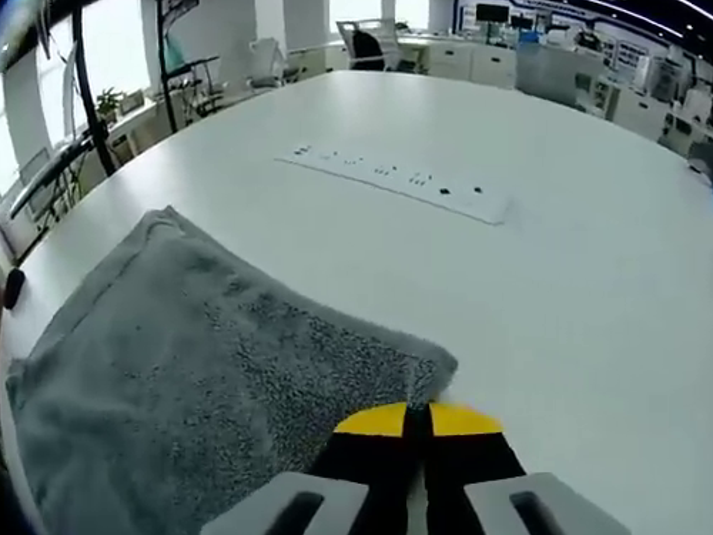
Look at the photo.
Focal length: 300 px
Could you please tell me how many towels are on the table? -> There is one towel on the table.
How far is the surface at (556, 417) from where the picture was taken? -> 0.116 m
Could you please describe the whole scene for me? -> A gripper with yellow-tipped jaws is at the corner of a grey towel lying on a large white table. A long white strip that looks like a power strip lies farther back on the table. Behind it is a bright office with windows, chairs, desks and monitors.
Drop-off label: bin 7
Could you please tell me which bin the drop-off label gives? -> The label gives bin 7.
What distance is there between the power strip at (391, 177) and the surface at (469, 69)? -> 2.397 m
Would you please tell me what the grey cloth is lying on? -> The white table.
